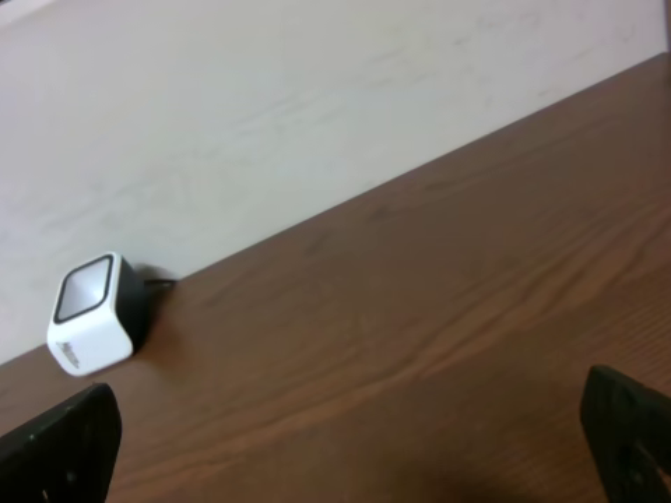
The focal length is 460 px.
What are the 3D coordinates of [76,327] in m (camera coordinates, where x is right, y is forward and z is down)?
(-0.272, 0.479, 0.080)

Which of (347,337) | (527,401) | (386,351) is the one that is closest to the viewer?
(527,401)

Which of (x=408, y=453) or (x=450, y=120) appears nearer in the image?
(x=408, y=453)

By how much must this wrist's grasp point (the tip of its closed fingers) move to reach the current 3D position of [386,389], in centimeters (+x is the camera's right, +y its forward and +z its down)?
(3.5, 22.7, 6.3)

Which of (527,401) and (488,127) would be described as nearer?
(527,401)

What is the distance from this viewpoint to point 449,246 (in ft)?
1.43

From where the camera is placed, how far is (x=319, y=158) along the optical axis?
0.59 metres

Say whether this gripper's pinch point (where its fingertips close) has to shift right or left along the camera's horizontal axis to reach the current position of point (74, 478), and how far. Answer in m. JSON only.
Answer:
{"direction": "left", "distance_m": 0.047}

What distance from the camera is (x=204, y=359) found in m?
0.45

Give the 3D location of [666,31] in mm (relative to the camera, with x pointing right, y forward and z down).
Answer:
(439, 587, -292)

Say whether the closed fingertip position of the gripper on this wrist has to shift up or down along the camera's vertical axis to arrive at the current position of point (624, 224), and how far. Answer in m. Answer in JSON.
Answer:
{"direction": "up", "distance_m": 0.057}

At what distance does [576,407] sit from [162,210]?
0.51 m

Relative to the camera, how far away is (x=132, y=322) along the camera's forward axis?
0.51m

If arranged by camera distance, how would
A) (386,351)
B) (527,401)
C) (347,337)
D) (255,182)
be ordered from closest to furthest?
(527,401), (386,351), (347,337), (255,182)

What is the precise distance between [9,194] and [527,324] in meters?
0.59

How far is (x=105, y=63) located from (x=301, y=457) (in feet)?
1.52

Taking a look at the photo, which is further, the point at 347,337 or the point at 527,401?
the point at 347,337

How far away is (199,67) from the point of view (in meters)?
0.52

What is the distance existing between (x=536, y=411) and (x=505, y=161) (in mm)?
351

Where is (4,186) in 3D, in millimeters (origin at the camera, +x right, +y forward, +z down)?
(-394, 542, -78)

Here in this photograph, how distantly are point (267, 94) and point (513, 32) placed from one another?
31.5cm

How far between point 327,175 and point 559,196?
0.28m

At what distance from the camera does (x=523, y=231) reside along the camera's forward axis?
1.347 ft

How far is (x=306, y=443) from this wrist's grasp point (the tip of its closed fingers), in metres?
0.24

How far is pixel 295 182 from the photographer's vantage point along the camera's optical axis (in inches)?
23.50

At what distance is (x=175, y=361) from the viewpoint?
46.6 centimetres

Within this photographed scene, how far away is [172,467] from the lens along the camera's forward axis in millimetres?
343
